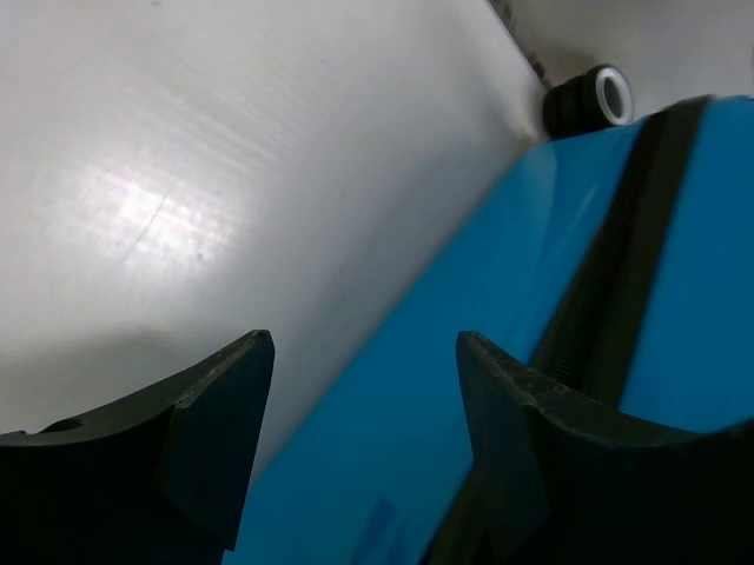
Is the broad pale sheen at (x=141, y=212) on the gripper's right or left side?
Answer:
Left
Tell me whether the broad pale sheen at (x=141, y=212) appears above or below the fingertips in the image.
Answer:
Above
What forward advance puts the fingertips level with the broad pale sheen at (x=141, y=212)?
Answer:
0.043 m
